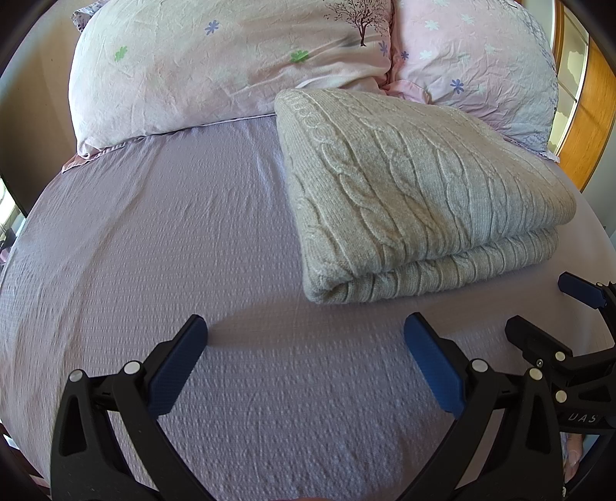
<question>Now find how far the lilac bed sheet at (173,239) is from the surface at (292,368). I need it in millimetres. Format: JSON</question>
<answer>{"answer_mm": 111}</answer>
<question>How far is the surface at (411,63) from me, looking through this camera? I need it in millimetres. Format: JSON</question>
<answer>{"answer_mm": 244}</answer>
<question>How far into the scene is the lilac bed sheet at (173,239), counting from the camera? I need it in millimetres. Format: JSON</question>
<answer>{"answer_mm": 141}</answer>
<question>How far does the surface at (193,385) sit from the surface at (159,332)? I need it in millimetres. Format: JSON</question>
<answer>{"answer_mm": 35}</answer>
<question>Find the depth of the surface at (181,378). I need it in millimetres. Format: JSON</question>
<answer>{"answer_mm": 75}</answer>
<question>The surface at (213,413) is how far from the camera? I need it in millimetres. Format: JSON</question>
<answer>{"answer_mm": 84}</answer>
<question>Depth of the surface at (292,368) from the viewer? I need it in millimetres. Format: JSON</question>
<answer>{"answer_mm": 99}</answer>
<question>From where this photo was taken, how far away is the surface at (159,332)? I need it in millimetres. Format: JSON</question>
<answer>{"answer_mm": 104}</answer>
